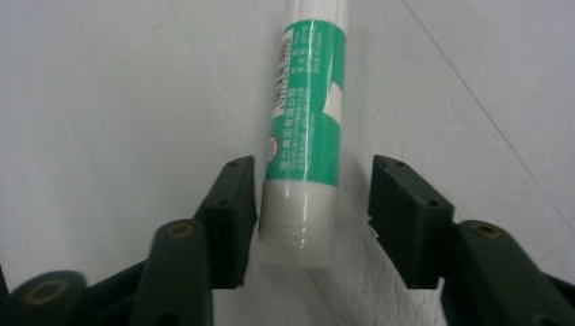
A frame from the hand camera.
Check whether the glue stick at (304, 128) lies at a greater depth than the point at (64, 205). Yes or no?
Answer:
No
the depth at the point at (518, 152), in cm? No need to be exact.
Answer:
11 centimetres
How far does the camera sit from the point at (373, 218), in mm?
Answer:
91 millimetres
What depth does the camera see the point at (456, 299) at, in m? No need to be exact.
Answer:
0.06 metres
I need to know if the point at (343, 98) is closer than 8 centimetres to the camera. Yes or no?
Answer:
No
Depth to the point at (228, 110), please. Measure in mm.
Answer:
124 millimetres
